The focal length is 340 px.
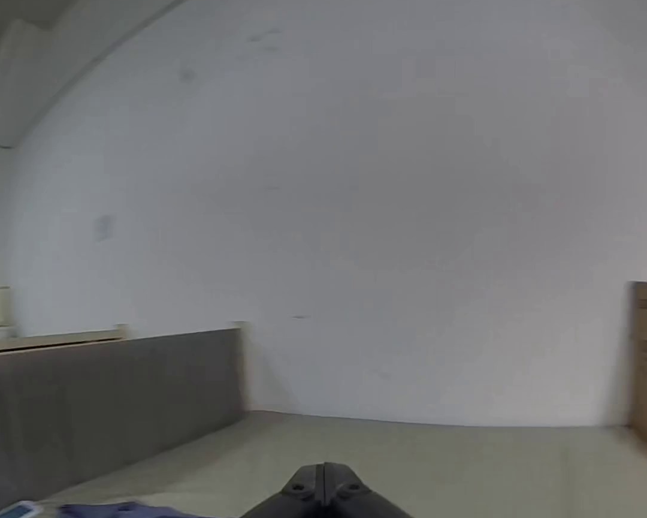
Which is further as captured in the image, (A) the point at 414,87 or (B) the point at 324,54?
(B) the point at 324,54

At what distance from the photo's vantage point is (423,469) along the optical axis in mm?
717

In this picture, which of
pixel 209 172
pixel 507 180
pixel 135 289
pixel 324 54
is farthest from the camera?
pixel 135 289

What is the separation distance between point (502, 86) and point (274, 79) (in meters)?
1.012

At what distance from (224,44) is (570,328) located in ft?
7.063

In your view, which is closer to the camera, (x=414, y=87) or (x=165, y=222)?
(x=414, y=87)

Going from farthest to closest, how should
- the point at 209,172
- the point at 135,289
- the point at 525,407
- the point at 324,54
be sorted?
1. the point at 135,289
2. the point at 209,172
3. the point at 324,54
4. the point at 525,407

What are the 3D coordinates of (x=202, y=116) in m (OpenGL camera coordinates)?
(-0.628, 0.782, -1.675)

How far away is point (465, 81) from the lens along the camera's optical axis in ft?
3.880

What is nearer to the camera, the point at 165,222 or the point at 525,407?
the point at 525,407

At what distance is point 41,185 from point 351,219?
311.1cm

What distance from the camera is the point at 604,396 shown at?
0.849 m

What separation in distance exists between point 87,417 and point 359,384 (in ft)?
3.039

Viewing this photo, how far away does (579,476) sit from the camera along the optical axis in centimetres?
54.2

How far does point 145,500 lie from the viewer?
55.8cm

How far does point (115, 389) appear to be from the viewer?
768 mm

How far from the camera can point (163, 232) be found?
1.682m

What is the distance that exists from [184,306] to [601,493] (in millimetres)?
1746

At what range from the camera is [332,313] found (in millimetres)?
1279

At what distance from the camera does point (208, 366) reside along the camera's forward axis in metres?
1.143

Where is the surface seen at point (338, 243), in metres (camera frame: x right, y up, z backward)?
(0.058, 0.062, -1.302)

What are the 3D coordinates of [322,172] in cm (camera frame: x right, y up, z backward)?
(-0.6, 35.3, -136.5)

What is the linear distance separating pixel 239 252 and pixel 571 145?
1404 millimetres
